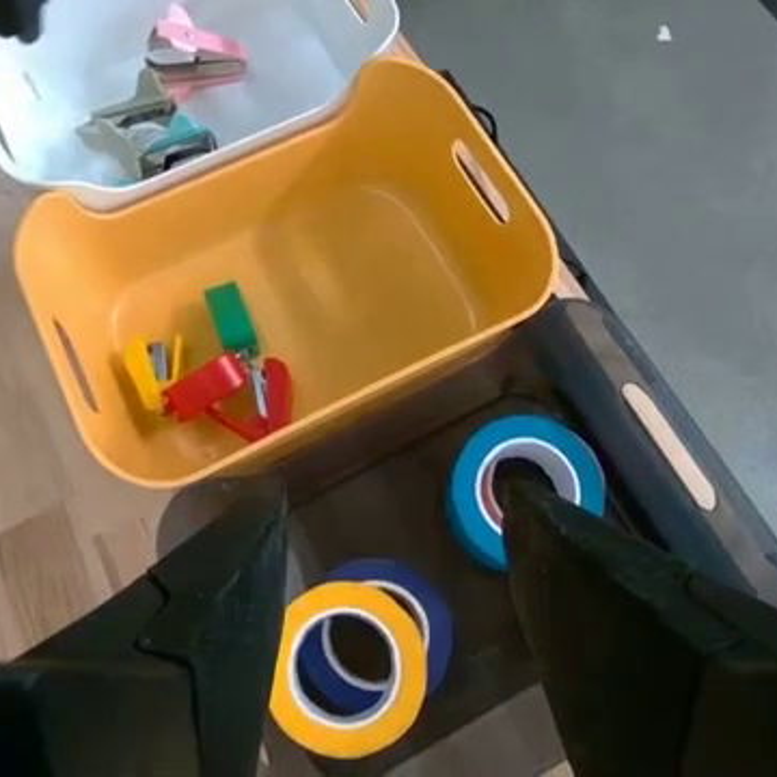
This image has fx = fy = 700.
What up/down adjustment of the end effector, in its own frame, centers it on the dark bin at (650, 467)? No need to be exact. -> 3 inches down
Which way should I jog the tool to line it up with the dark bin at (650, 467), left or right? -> right
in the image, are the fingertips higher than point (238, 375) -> no
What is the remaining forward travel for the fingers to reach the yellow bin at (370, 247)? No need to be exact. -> approx. 11 inches
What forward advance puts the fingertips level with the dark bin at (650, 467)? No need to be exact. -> approx. 6 inches
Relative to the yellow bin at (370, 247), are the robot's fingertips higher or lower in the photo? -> lower
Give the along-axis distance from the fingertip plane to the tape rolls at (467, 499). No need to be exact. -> approx. 6 inches
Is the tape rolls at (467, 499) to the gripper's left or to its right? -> right
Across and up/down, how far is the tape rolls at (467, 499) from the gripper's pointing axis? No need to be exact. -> 2 inches right and 3 inches down
